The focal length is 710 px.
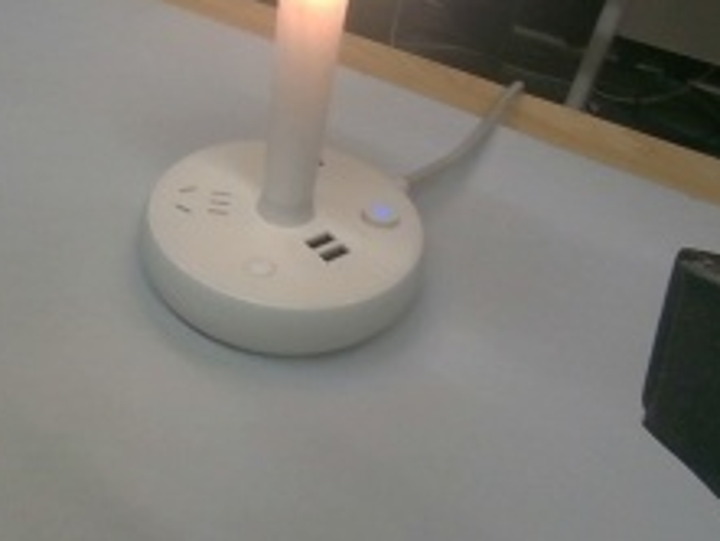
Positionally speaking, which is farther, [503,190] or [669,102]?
[669,102]

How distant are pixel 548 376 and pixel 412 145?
0.169m

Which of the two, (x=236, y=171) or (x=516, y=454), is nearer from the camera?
(x=516, y=454)

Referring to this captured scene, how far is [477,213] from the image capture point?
37.3 cm

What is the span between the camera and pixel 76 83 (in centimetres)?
40.1

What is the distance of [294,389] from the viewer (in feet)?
0.865

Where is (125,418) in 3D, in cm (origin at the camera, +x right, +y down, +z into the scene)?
(-8.1, 5.2, 23.8)

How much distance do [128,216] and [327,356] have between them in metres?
0.117

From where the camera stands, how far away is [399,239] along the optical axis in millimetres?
294

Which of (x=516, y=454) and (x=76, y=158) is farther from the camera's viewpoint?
(x=76, y=158)

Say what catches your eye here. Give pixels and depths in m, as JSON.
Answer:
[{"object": "lamp", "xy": [291, 171], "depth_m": 0.272}]

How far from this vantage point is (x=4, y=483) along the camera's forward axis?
0.210 metres

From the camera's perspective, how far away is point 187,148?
37.0 cm

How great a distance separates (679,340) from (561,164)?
351mm

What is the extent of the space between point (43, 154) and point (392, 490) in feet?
0.781

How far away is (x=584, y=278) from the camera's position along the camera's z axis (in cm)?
34.8

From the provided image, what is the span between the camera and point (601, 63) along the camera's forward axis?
6.106ft

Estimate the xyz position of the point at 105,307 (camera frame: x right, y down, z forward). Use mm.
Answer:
(-102, 15, 274)
